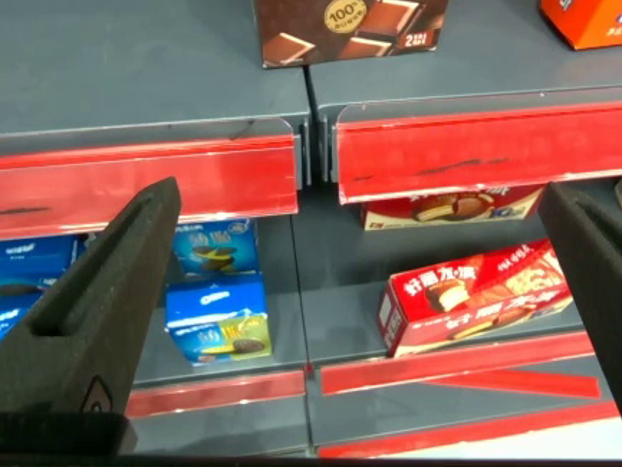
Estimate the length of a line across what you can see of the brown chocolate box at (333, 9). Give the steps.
Actual size ≈ 8.5 cm
Opposite edges: (256, 9), (446, 9)
Size in the image = 446 - 256 = 190 px
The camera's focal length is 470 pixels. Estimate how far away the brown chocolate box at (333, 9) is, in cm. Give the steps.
Distance from the camera = focal length × actual size / size in the image = 470 × 8.5 / 190 = 21.0 cm
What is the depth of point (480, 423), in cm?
57.5
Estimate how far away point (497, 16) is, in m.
0.248
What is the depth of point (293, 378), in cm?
52.2
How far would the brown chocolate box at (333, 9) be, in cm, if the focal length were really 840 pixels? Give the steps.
Distance from the camera = focal length × actual size / size in the image = 840 × 8.5 / 190 = 37.6 cm
